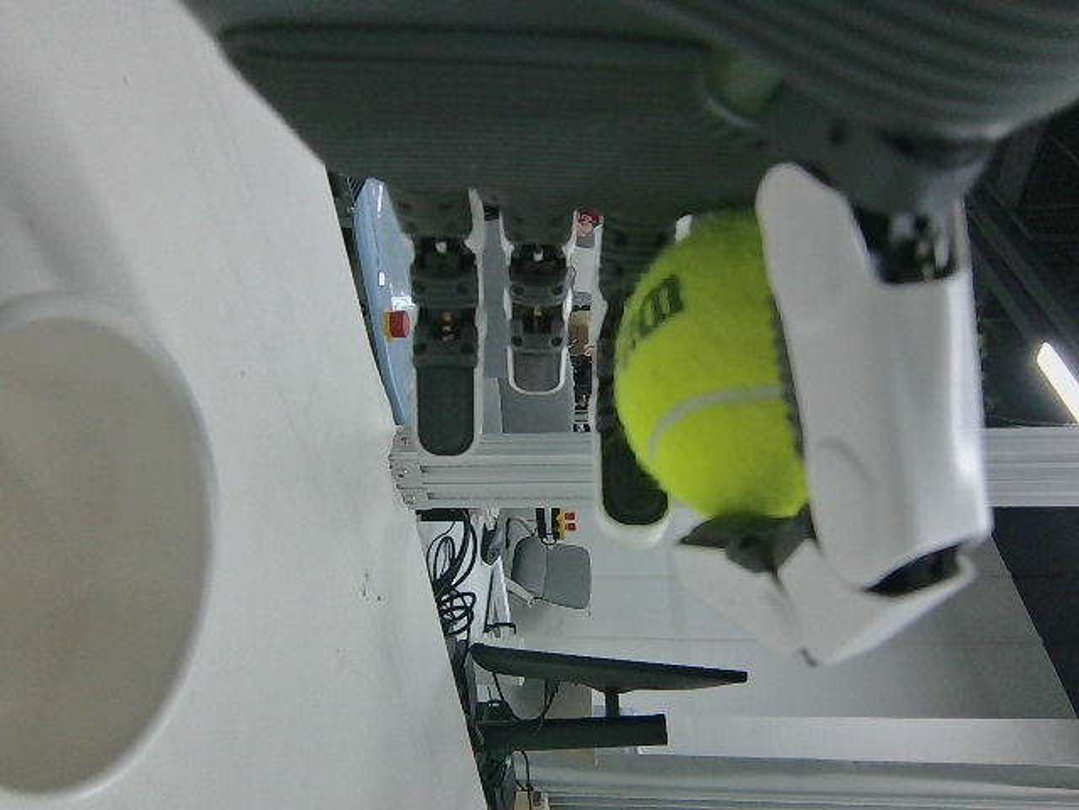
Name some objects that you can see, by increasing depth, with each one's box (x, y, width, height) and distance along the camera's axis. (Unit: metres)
white cup: [0, 290, 212, 501]; 0.190 m
black monitor: [470, 643, 277, 51]; 0.935 m

